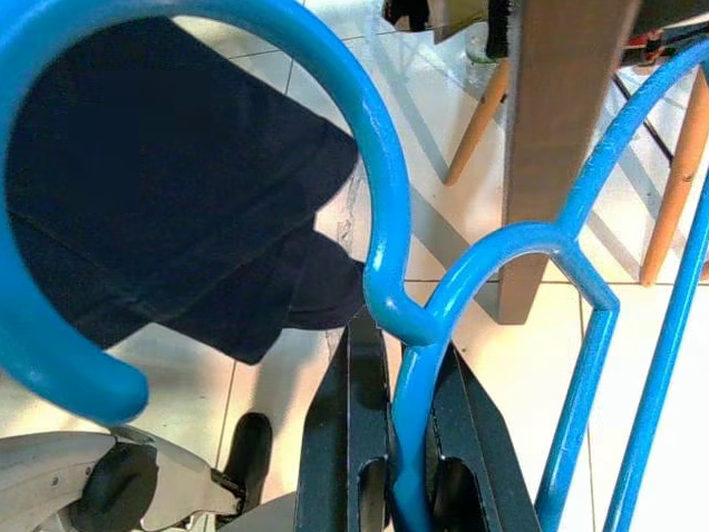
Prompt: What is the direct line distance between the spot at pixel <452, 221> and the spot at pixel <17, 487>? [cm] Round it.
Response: 67

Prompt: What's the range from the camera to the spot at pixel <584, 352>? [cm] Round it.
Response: 12

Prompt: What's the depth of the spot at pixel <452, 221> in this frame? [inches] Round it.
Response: 31

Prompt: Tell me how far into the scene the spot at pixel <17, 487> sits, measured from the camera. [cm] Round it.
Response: 29

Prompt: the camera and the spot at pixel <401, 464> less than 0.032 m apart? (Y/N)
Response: N.

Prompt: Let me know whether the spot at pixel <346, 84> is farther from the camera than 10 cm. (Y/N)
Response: N.

